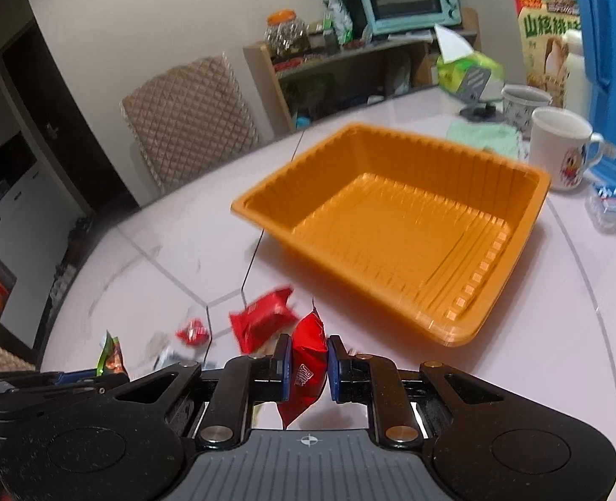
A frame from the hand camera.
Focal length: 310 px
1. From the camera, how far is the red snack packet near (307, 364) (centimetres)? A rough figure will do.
12 centimetres
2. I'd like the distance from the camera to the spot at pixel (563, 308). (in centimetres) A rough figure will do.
21 centimetres
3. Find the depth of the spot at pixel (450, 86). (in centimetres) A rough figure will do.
55 centimetres
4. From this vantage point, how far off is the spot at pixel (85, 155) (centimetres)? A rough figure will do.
231 centimetres
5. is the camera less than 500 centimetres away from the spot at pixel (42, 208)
Yep
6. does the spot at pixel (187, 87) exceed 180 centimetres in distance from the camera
Nope
